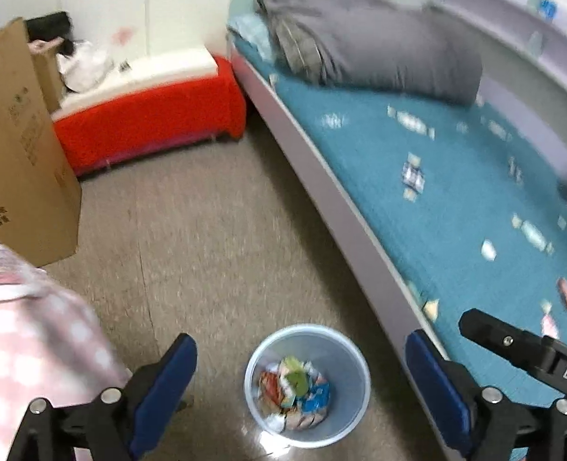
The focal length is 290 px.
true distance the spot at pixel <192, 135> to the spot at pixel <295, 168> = 59.1 cm.
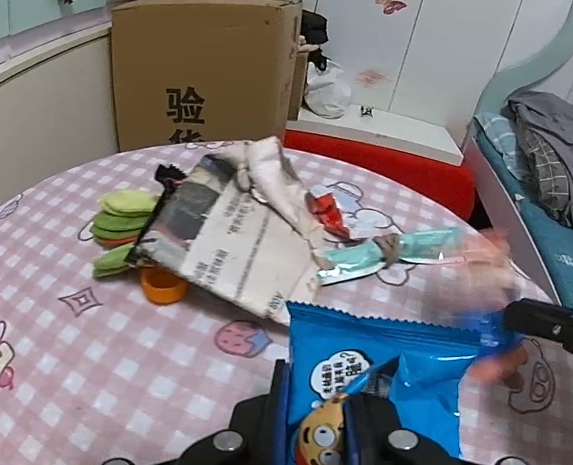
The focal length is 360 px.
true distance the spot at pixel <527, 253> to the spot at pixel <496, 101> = 80.3 cm.
